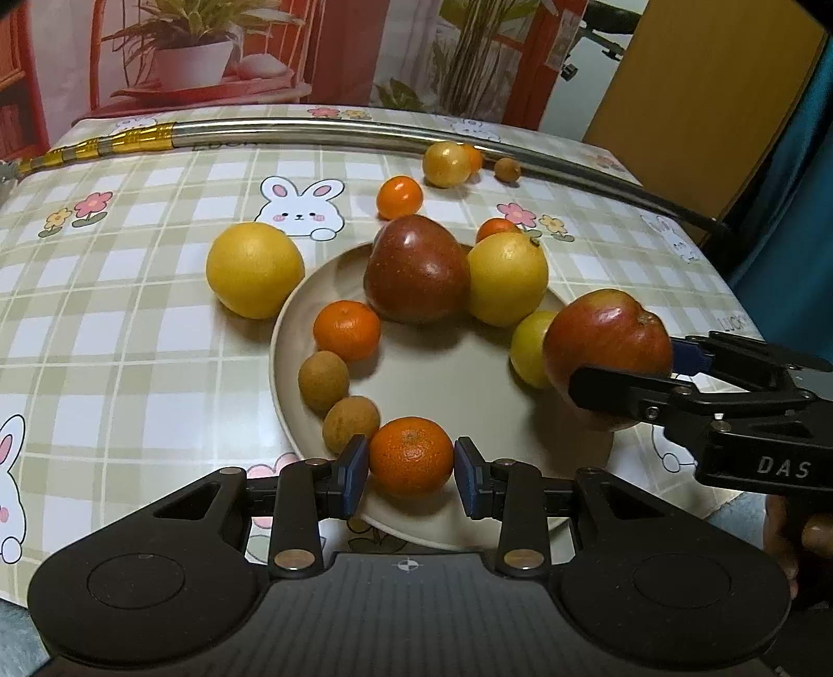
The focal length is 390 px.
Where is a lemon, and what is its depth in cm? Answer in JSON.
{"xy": [507, 266], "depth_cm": 20.7}
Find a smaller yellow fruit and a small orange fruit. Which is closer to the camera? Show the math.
Smaller yellow fruit: at (354, 414), depth ≈ 16.4 cm
Small orange fruit: at (345, 327), depth ≈ 18.9 cm
Depths: 16.4 < 18.9
Closer to the camera: smaller yellow fruit
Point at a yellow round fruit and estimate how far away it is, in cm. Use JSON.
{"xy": [253, 264], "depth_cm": 18.5}
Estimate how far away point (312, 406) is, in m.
0.18
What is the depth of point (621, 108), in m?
0.52
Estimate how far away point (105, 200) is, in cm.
25.0
